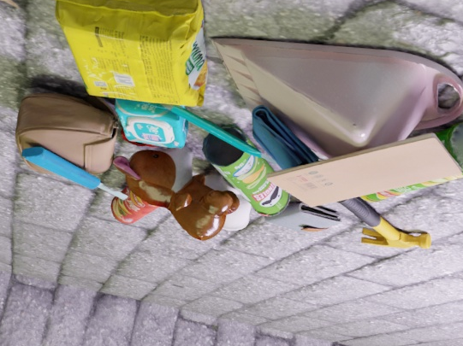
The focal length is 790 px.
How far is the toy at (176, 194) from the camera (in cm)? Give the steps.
Edge pixels: (125, 180), (241, 204)
True span ≈ 19.2 cm
Span in the image = √((241 − 125)² + (204 − 180)²) = 118 px
Distance = focal length × true span / span in the image = 790 × 19.2 / 118 = 128.5 cm
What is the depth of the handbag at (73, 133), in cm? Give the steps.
Edge pixels: (17, 120), (116, 142)
True span ≈ 15.4 cm
Span in the image = √((116 − 17)² + (142 − 120)²) = 101 px
Distance = focal length × true span / span in the image = 790 × 15.4 / 101 = 120.5 cm
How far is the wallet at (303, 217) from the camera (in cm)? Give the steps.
Edge pixels: (266, 217), (340, 221)
True span ≈ 14.4 cm
Span in the image = √((340 − 266)² + (221 − 217)²) = 74 px
Distance = focal length × true span / span in the image = 790 × 14.4 / 74 = 153.7 cm
